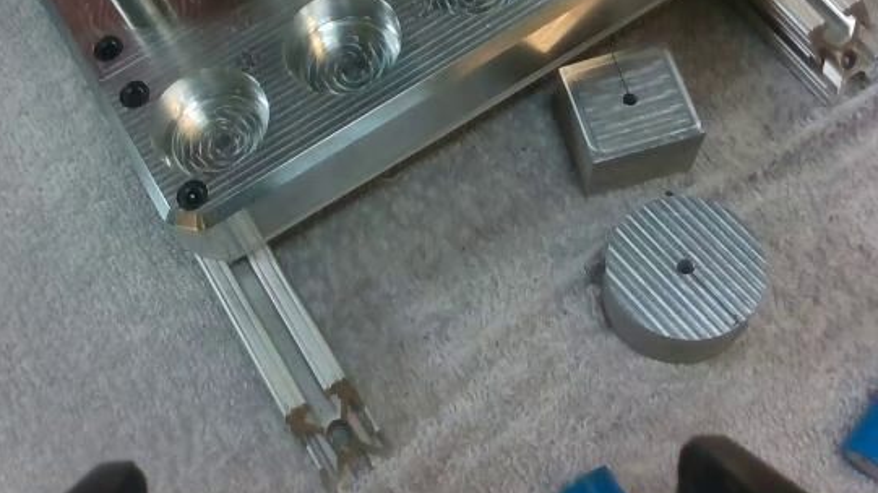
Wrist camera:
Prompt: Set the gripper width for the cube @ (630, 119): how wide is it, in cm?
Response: 4.5 cm

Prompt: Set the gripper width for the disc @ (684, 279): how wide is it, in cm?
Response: 5.4 cm

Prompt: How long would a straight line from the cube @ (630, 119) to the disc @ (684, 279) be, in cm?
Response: 5.9 cm

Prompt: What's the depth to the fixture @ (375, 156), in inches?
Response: 13.4 in

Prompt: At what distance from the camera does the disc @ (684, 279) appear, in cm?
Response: 31.6 cm

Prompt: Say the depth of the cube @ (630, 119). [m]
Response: 0.339 m

